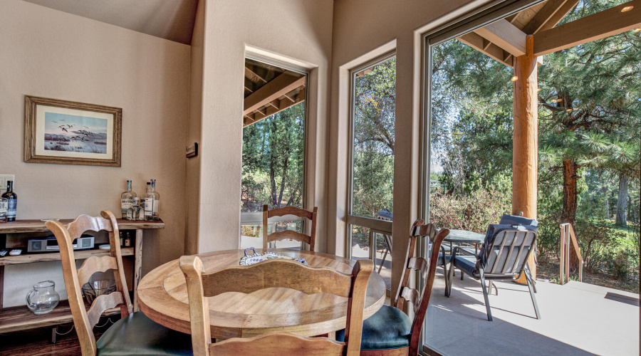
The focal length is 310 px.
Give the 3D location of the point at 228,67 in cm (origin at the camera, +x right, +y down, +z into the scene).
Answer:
(-79, -95, 264)

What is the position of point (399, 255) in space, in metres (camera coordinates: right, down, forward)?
(0.62, 0.62, 2.42)

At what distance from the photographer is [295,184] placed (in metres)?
3.21

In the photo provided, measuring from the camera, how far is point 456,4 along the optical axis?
6.72 ft

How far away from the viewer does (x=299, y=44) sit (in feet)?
10.1

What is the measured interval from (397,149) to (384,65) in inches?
34.7

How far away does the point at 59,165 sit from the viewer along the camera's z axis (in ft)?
8.29

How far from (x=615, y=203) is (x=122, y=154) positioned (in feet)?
11.3

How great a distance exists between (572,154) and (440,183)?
31.2 inches

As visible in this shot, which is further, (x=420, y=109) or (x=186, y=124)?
(x=186, y=124)

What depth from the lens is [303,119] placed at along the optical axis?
3.27 metres

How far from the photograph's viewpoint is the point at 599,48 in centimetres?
150

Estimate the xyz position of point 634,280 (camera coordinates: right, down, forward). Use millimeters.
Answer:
(1386, 450, 1353)

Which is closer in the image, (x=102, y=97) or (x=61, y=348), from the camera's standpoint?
(x=61, y=348)

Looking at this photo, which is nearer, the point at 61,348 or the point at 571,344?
the point at 571,344

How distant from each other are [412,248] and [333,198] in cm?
148

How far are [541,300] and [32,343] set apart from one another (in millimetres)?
3390

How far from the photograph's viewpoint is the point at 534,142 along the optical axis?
5.65 feet

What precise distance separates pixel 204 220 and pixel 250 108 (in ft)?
3.64

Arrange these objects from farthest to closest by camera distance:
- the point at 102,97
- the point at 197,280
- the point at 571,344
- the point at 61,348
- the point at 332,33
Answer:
the point at 332,33 → the point at 102,97 → the point at 61,348 → the point at 571,344 → the point at 197,280

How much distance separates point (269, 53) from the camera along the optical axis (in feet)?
9.53

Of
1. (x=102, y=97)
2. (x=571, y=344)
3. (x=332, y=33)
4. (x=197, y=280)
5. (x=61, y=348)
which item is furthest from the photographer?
(x=332, y=33)

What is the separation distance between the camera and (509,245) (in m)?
1.83
